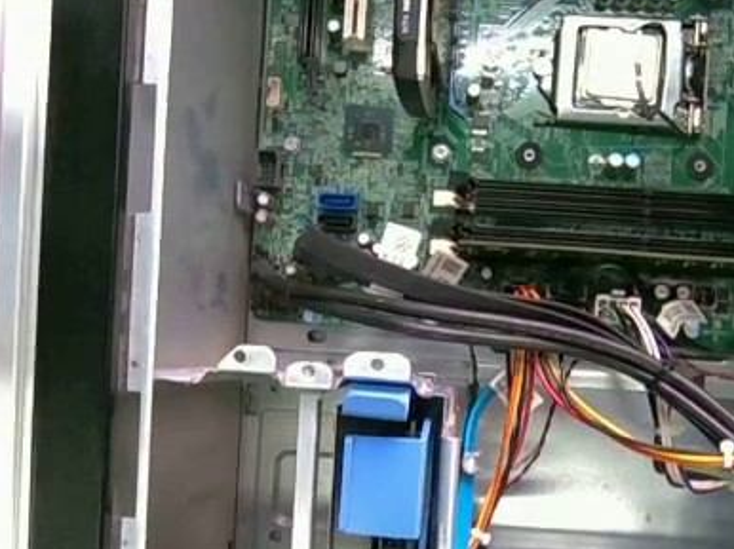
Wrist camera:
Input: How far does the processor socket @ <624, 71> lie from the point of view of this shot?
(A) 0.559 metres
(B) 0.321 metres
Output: B
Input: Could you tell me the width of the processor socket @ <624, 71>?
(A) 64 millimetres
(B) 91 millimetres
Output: A
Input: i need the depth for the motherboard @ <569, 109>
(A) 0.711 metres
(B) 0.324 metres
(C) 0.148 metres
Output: B
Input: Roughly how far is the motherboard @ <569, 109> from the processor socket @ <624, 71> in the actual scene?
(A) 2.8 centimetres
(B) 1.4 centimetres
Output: A
